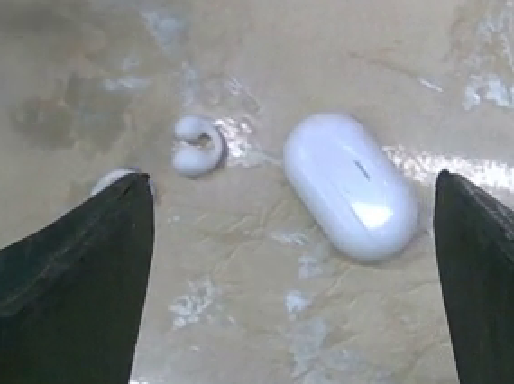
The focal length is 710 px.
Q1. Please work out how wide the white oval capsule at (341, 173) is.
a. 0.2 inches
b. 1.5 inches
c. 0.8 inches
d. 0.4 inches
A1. b

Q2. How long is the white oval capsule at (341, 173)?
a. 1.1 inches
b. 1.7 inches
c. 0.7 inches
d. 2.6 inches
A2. d

